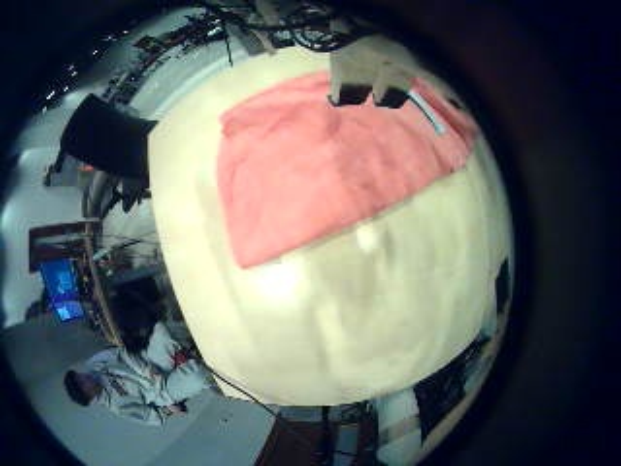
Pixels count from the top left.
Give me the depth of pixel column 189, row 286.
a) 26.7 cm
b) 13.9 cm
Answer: a)
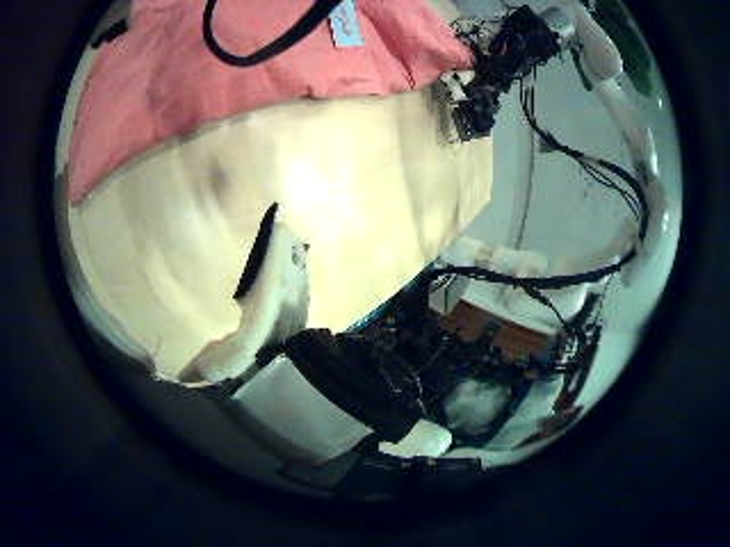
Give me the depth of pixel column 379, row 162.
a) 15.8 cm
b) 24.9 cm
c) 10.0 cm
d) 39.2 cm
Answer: b)
